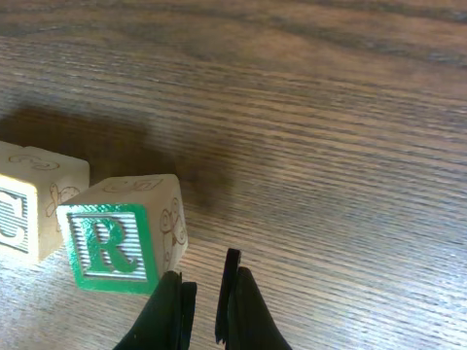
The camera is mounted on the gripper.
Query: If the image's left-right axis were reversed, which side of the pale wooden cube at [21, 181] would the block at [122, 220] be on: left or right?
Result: left
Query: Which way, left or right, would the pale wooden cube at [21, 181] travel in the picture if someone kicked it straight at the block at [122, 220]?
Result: right
